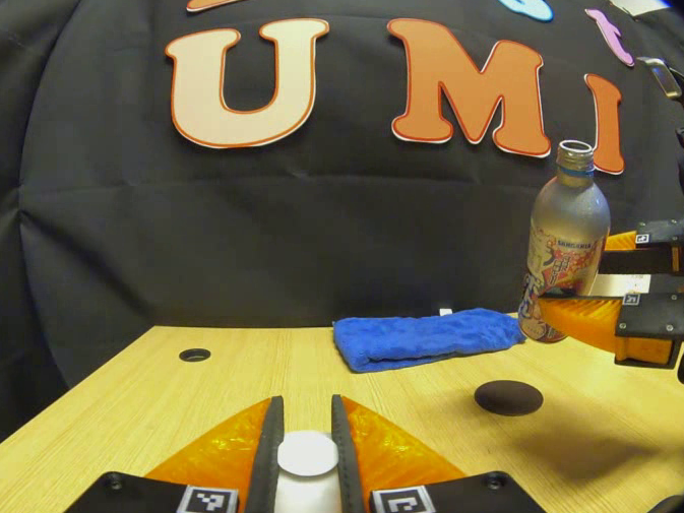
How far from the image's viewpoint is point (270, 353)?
1.692 ft

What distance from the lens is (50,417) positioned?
21.5cm

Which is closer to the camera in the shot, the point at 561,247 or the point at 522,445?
the point at 561,247

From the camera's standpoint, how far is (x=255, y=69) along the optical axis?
0.49m

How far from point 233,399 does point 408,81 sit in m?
0.65

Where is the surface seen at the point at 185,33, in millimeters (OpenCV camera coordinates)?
(-295, -527, 454)

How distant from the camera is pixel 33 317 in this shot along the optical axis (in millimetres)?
426

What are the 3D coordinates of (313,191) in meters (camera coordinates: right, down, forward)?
(-0.048, -0.130, 0.560)

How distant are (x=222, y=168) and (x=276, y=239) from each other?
0.582 ft

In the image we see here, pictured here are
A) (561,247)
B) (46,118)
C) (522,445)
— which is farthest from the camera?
(46,118)

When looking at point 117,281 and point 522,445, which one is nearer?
point 522,445

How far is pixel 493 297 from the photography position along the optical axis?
65.3 cm

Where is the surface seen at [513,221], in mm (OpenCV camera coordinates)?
(360, -83, 610)

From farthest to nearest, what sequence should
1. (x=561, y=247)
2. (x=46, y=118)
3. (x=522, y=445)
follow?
(x=46, y=118) > (x=522, y=445) > (x=561, y=247)

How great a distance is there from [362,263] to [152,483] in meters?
0.56

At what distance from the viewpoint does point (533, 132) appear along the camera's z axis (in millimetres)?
544

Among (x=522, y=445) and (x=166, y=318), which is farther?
(x=166, y=318)

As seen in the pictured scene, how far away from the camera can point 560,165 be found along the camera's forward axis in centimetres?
19.8

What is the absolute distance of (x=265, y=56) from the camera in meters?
0.49

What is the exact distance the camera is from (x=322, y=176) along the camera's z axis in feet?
1.82

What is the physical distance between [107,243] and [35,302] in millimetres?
235

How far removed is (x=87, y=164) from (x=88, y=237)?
0.544ft

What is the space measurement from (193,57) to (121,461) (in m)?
0.72
